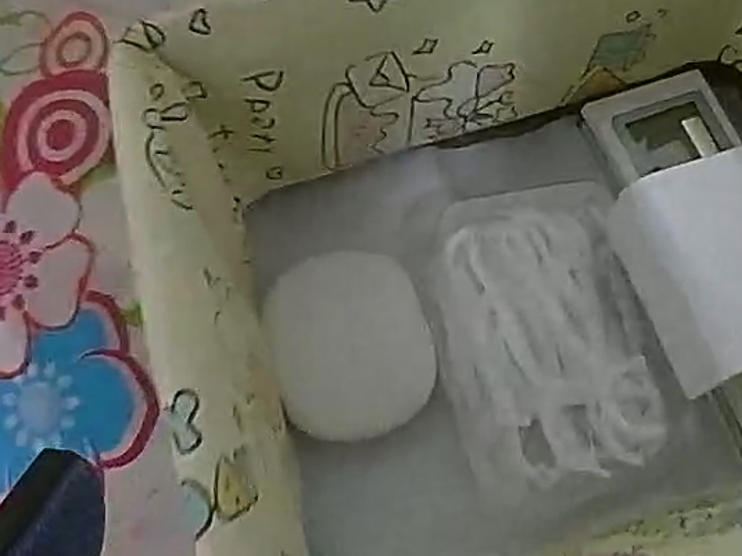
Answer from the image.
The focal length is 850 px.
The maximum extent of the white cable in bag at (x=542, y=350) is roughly 0.077 m.
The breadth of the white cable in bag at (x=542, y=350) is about 0.048 m.
